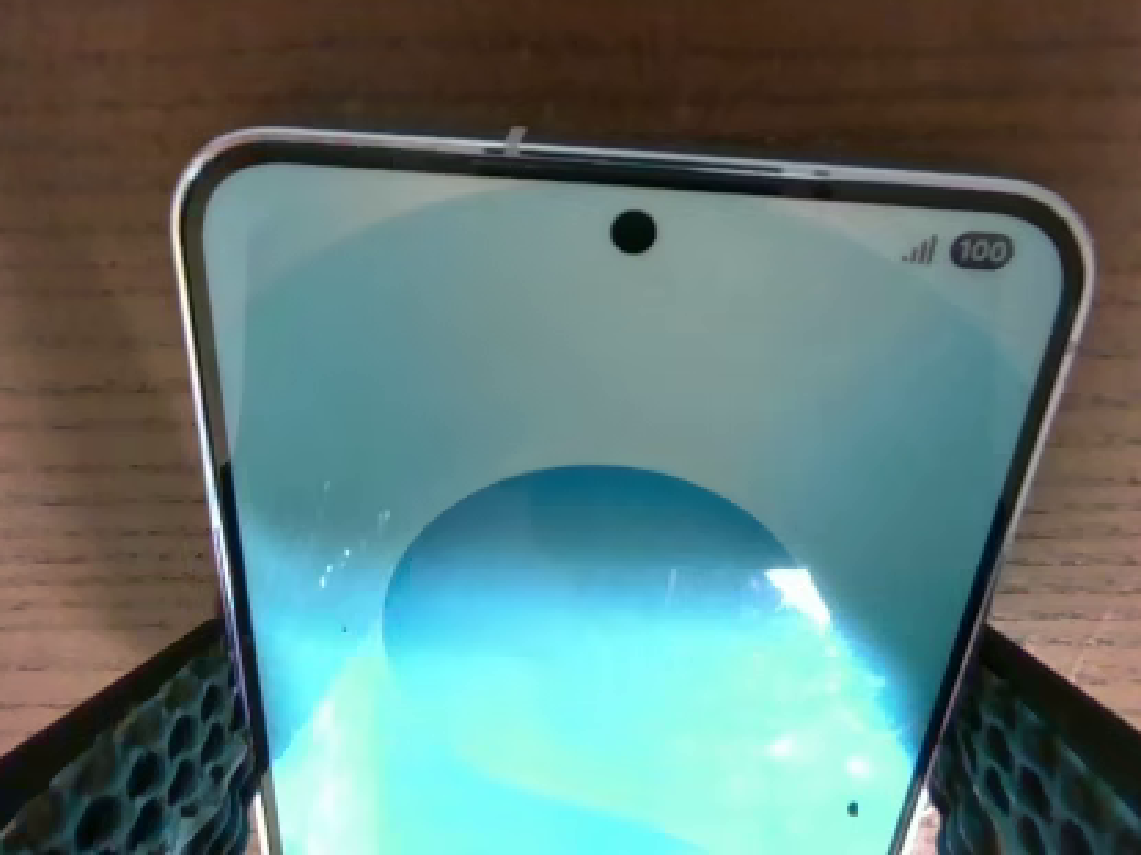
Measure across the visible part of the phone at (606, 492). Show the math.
True size ≈ 6.8 cm
Endpoints: (210, 492), (1021, 492)
Size in the image = 1021 - 210 = 811 px
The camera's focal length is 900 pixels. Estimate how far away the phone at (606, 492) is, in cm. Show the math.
Depth = focal length · true size / size in the image = 900 · 6.8 / 811 = 7.5 cm
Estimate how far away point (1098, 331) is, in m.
0.08
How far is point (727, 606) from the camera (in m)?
0.08
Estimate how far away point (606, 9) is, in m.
0.07
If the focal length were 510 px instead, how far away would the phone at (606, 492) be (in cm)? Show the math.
Depth = focal length · true size / size in the image = 510 · 6.8 / 811 = 4.3 cm
